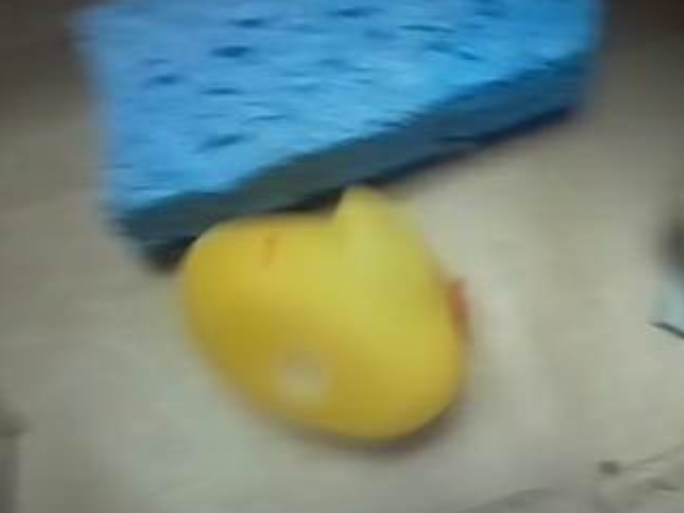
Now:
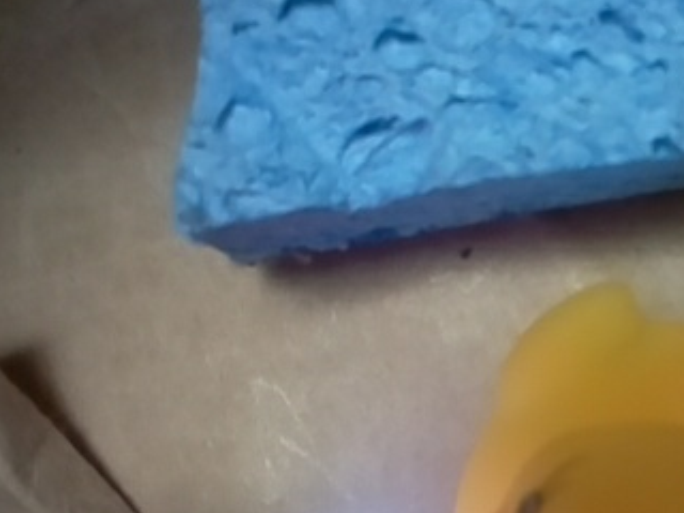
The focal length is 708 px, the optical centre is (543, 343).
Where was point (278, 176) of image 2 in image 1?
moved
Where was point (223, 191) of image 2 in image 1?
moved
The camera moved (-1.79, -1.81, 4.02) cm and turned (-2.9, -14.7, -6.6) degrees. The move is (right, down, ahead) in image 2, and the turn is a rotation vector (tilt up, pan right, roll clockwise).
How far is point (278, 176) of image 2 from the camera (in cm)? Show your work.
Match in image 1: it moved, so can't triangulate
Estimated depth ≈ 6.1 cm
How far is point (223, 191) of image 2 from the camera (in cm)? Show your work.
Match in image 1: it moved, so can't triangulate
Estimated depth ≈ 6.1 cm
